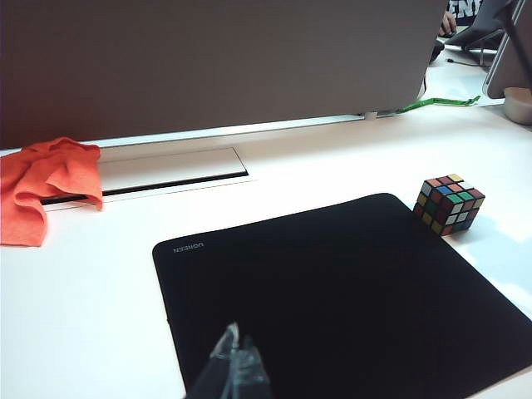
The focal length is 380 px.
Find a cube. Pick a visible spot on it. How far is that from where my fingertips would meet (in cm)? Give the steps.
Where the fingertips would meet: at (236, 351), depth: about 9.5 cm
Cube: at (449, 204), depth: about 48.8 cm
Ahead = object depth - fingertip depth = 48.8 - 9.5 = 39.3 cm
Right of the fingertips: about 23.6 cm
Down from the fingertips: about -3.3 cm
Straight-line distance = sqrt(ahead^2 + right^2 + down^2) = sqrt(39.3^2 + 23.6^2 + (-3.3)^2) = 46.0 cm
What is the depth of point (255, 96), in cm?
66.4
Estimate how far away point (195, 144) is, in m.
0.666
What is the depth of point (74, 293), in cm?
40.0
